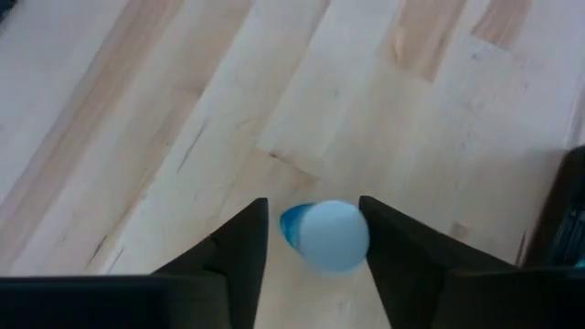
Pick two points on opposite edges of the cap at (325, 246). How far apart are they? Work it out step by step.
Real size ≈ 2.0 cm
Edge pixels: (320, 202), (329, 271)
Size in the image = √((329 - 320)² + (271 - 202)²) = 70 px
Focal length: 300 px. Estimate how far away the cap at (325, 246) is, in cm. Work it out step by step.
Distance from the camera = focal length × real size / size in the image = 300 × 2.0 / 70 = 8.6 cm
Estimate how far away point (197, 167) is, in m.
0.18
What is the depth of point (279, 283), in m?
0.17
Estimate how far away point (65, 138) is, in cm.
18.0
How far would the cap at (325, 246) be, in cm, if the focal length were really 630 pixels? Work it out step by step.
Distance from the camera = focal length × real size / size in the image = 630 × 2.0 / 70 = 18.0 cm
